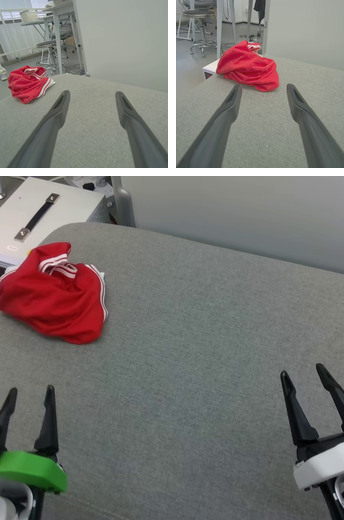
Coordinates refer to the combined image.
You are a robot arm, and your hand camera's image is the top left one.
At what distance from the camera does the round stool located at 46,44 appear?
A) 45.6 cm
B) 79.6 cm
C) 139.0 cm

C

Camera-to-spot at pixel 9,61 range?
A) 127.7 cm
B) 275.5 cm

B

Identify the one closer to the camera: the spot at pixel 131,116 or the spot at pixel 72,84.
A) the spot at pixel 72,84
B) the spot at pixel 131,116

B

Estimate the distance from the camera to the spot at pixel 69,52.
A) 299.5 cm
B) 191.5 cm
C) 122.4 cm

A

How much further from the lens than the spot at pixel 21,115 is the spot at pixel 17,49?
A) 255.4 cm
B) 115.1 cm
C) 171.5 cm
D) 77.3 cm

A

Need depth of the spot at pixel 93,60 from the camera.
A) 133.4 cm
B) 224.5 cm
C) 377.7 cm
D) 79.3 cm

D

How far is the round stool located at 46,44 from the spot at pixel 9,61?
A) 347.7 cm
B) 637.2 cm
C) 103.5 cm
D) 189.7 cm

D

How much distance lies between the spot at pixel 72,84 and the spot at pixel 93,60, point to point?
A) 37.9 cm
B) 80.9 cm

A

